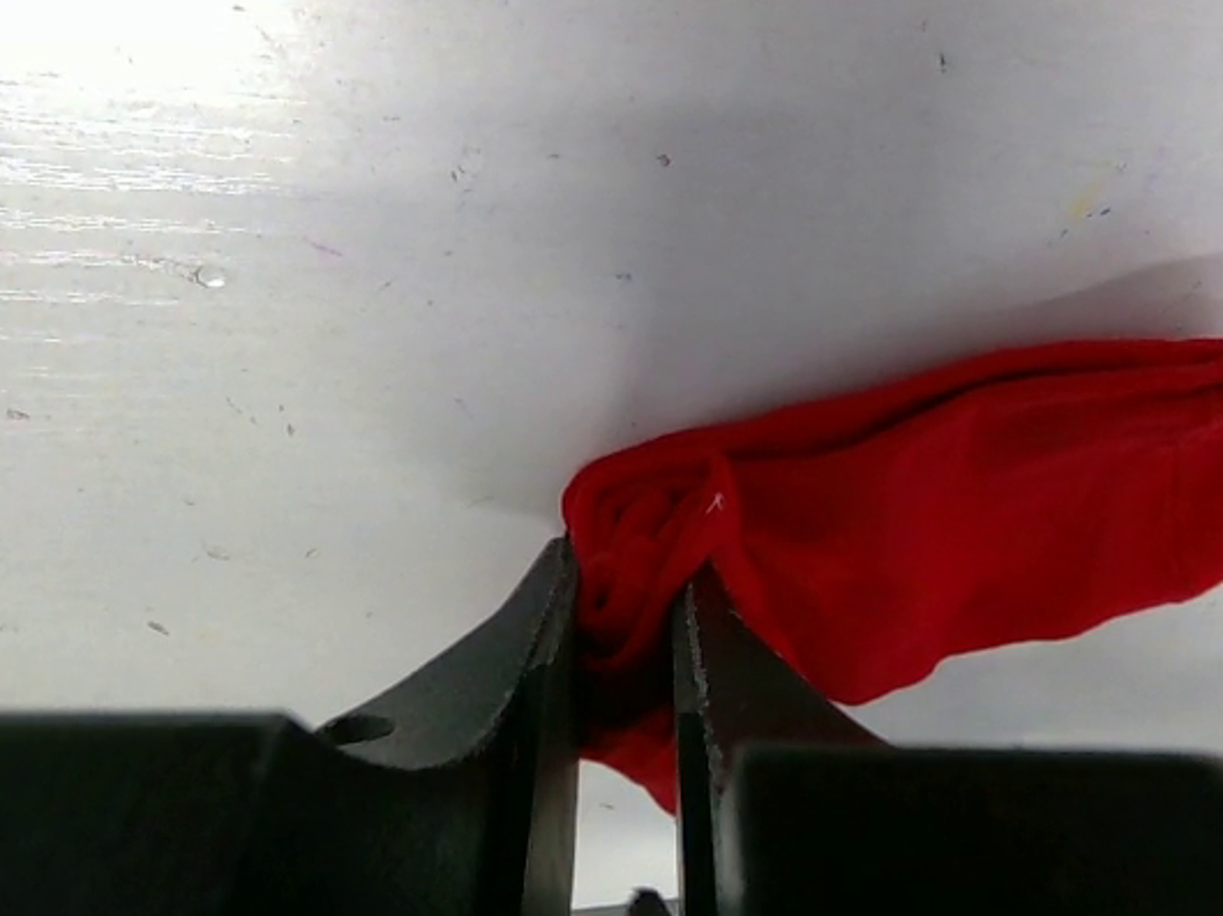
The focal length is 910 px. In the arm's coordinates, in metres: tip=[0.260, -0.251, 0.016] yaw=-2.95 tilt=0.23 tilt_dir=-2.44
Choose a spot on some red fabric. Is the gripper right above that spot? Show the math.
Red fabric: pixel (986, 501)
Going straight down, the gripper lands at: (636, 563)
Gap right in the image: about 0.061 m
Gap up in the image: about 0.003 m
Image right, in the arm's axes = (cos(yaw), sin(yaw)) = (cos(-2.95), sin(-2.95)) = (-0.982, -0.190)
Image up, in the arm's axes = (-sin(yaw), cos(yaw)) = (0.190, -0.982)
Move = gap right * image right + gap up * image up = 0.061 * (-0.982, -0.190) + 0.003 * (0.190, -0.982) = (-0.059, -0.015) m
New position = tip + move = (0.260, -0.251) + (-0.059, -0.015) = (0.201, -0.266) m
Length of the move = sqrt((-0.059)^2 + (-0.015)^2) = 0.061 m
Lined up (within 0.02 m)? 0.061 >= 0.02, so no
